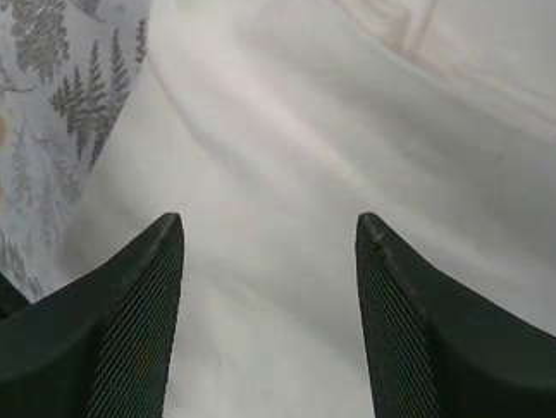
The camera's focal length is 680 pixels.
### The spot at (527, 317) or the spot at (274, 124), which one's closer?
The spot at (527, 317)

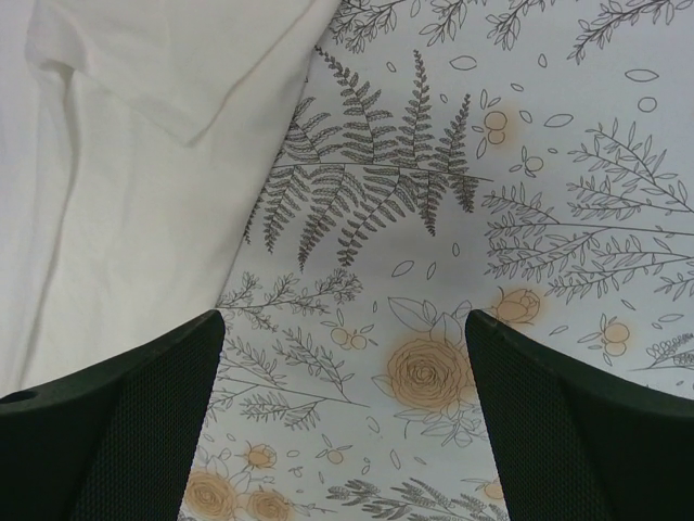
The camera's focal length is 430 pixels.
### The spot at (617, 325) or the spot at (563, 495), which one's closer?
The spot at (563, 495)

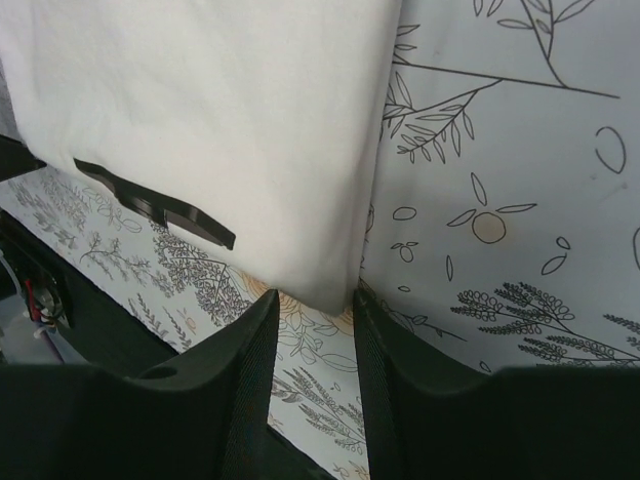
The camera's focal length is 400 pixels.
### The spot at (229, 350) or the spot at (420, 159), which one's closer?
The spot at (229, 350)

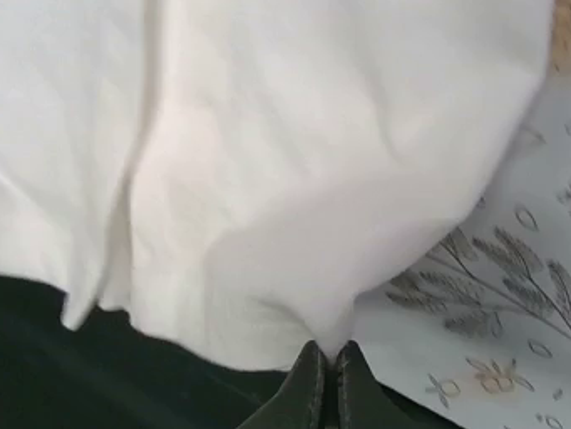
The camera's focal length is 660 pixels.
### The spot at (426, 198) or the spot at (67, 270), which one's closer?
The spot at (426, 198)

